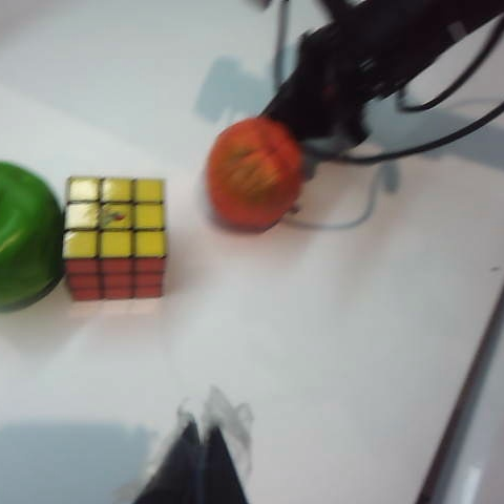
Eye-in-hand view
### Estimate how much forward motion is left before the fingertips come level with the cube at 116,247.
17.2 centimeters

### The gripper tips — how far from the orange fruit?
24.1 centimeters

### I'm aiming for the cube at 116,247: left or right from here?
Left

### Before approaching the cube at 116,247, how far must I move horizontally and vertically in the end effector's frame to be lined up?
Left: 6.7 centimeters, down: 4.9 centimeters

